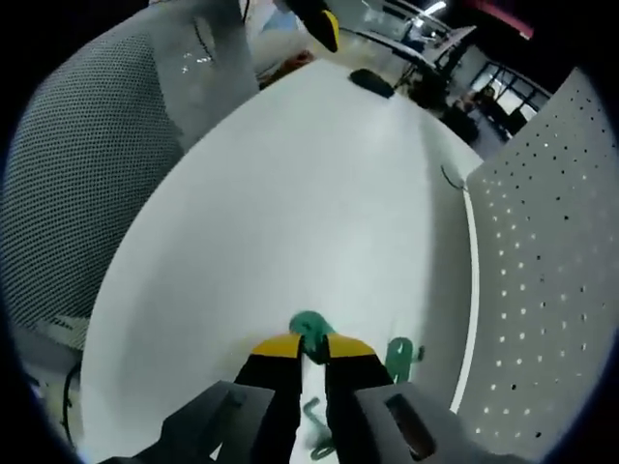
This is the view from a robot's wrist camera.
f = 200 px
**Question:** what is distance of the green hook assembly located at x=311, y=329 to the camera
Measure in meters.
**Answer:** 0.12 meters.

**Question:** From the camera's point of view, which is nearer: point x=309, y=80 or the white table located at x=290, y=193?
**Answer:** The white table located at x=290, y=193.

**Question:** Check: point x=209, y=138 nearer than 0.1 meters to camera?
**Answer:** No.

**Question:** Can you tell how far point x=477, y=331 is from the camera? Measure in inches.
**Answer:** 6 inches.

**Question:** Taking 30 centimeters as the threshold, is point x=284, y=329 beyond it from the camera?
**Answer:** No.

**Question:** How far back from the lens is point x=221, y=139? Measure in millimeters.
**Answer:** 177 millimeters.

